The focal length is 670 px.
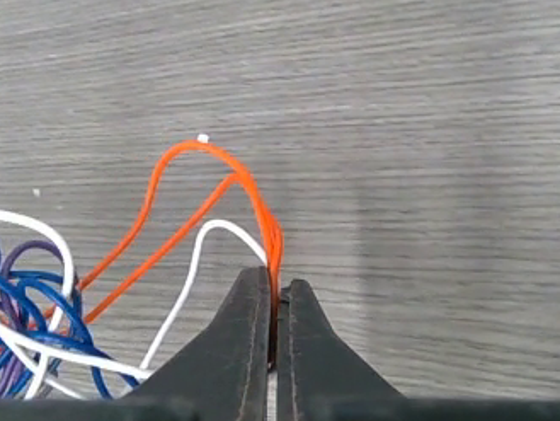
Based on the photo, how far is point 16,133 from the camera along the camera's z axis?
268 mm

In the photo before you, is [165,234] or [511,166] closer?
[511,166]

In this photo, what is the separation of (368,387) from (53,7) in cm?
22.2

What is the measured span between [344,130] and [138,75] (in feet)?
0.270

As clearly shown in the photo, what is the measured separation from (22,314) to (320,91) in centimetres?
10.9

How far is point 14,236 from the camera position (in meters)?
0.268

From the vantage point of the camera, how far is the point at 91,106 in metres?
0.250

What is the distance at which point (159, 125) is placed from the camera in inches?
9.30

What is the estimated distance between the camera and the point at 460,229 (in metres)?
0.190

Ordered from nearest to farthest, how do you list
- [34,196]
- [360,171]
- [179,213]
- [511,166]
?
[511,166]
[360,171]
[179,213]
[34,196]

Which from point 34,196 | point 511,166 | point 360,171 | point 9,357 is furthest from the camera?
point 34,196

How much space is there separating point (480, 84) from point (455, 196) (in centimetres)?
3.2

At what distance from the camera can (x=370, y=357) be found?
20.3 centimetres

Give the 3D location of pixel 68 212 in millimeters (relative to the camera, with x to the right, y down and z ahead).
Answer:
(-81, 1, 257)

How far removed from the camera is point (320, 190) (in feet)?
0.685

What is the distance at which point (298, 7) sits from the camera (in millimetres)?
211

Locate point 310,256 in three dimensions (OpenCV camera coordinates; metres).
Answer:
(0.010, 0.015, 0.211)

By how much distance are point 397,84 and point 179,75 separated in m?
0.078

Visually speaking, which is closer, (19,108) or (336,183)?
(336,183)

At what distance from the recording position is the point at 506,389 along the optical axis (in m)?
0.185

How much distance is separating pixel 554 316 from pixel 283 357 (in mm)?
109

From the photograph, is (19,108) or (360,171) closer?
(360,171)

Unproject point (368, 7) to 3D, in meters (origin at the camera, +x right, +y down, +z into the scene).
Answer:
(0.027, -0.061, 0.200)
